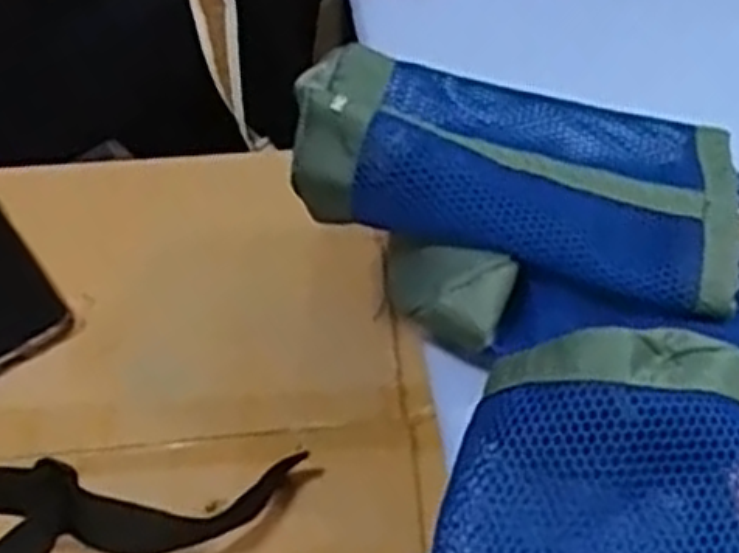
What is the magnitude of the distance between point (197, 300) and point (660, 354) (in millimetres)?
310

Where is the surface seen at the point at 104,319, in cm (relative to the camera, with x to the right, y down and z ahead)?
(-14.6, 2.3, 60.0)

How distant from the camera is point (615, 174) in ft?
1.633

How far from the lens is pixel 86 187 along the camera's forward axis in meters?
0.661

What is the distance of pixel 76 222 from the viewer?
64.1 cm

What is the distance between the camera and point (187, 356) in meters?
0.593

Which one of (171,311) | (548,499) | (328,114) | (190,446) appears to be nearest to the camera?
(548,499)

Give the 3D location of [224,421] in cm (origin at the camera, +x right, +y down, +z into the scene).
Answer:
(-7.5, 7.5, 55.8)

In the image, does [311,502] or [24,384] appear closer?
[311,502]

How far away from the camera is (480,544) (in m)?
0.362

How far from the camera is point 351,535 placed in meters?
0.486

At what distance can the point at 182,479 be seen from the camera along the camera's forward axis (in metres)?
0.525

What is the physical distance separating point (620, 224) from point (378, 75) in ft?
0.438

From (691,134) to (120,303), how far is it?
0.323 meters

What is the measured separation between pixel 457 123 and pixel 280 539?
207 millimetres

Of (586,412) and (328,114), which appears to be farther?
(328,114)

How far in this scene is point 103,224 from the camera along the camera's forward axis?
635 millimetres

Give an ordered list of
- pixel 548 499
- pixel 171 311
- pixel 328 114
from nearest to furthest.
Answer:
1. pixel 548 499
2. pixel 328 114
3. pixel 171 311

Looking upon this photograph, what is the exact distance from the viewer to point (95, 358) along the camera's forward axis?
1.935 feet

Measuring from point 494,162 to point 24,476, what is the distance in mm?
245

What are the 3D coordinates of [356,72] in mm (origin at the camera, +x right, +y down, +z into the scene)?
(-6, -96, 506)

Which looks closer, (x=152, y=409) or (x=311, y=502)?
(x=311, y=502)

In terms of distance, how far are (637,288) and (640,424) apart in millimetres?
121
